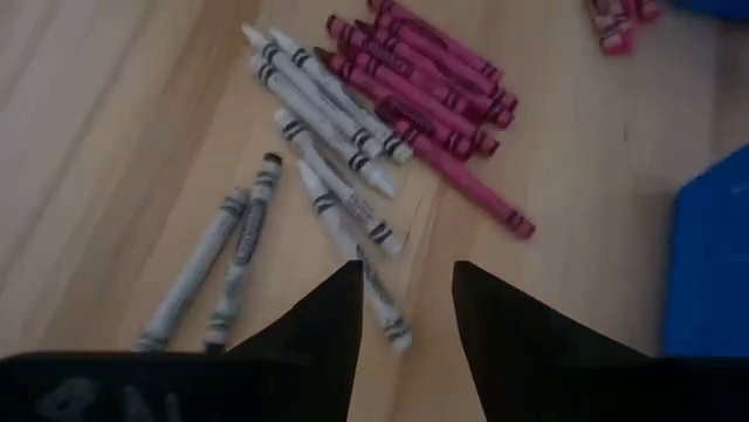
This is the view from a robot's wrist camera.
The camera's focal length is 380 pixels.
Input: Is the silvery crayon @ 393,326 less than 9.5 centimetres from where the fingers end?
Output: yes
Input: Would the hand remain short of the grey crayon @ 272,77 following a 18 centimetres forward move along its axis?
Output: no
Input: Check whether the silvery-grey crayon @ 155,338 lies right of the TCP.
Output: no
Input: Please check if the fingers are aligned to the grey crayon @ 272,77 within 3 centimetres.
Output: no
Input: How far in front of the end effector tip, along its axis, is the silvery-grey crayon @ 155,338? Measure in cm. Use a full sentence.
Output: For the fingertips to be even with the silvery-grey crayon @ 155,338, the arm must advance 2 centimetres.
